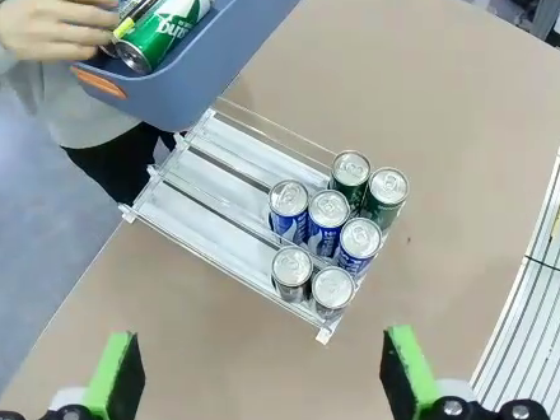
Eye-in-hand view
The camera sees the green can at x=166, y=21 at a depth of 47.5 cm.
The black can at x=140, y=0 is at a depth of 48.4 cm.
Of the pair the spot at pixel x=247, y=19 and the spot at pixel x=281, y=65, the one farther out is the spot at pixel x=281, y=65.
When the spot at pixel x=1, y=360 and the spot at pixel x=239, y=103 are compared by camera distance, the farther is the spot at pixel x=1, y=360.
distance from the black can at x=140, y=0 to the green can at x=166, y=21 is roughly 5.0 cm
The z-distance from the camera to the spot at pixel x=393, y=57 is 82.5 cm.
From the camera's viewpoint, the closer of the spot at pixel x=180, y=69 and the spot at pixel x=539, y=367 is the spot at pixel x=180, y=69.
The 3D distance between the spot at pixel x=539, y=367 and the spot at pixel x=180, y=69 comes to 79.0 cm.
